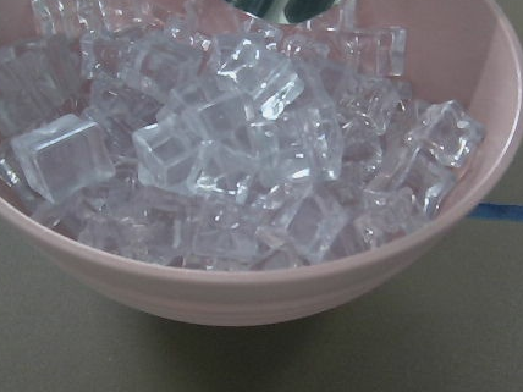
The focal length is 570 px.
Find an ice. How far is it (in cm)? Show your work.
Pixel: (61, 155)
Edge pixels: (24, 174), (103, 140)
Span in the image = √((103 - 24)² + (174 - 140)²) = 86 px
Real span ≈ 2.8 cm
Depth = focal length · real span / span in the image = 570 · 2.8 / 86 = 18.6 cm
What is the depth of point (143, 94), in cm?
22.3
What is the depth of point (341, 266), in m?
0.142
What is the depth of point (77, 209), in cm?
18.4
